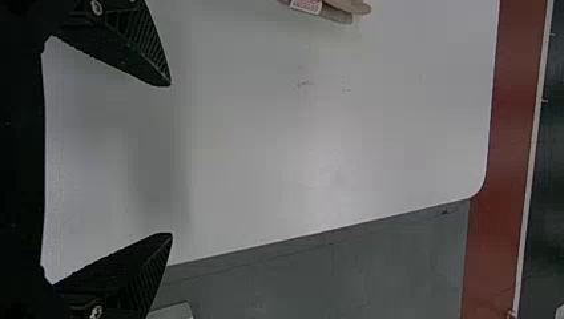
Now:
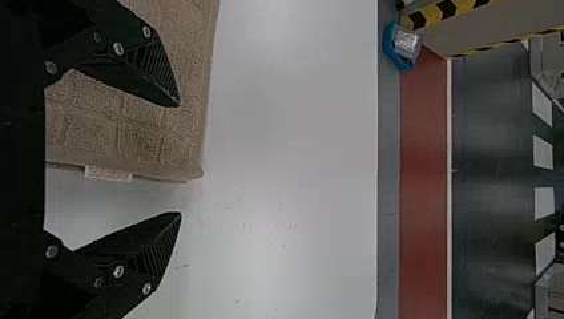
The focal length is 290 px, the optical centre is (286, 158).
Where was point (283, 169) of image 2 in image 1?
[418, 26]
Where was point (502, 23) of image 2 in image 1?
out of view
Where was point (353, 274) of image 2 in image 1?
[468, 139]
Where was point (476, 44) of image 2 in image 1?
out of view
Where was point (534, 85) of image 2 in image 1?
out of view
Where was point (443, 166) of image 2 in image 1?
[531, 99]
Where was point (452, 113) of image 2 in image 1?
[551, 35]
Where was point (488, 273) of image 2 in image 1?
out of view
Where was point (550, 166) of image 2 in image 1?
out of view
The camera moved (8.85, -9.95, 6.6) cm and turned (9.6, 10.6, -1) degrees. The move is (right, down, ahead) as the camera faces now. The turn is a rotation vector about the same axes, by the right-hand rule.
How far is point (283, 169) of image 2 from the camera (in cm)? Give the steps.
Match in image 1: (418, 26)
Lens distortion: small
Without the rotation = (418, 26) rotated by (-9.6, -10.6, 1) degrees = (354, 89)
Disparity in y = 89 - 169 = -80 px
Pixels from centre = 89 - 158 = -69 px
Depth = (focal length · move down - pixels from centre · move ahead) / disparity = (290 · (-9.95) - (-69) · 6.6) / (-80) = (-2885.5 - (-455.4)) / (-80) = -2430.1 / (-80) = 30.4 cm
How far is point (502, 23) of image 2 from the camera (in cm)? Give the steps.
Match in image 1: out of view, so can't triangulate
Estimated depth ≈ 195.6 cm
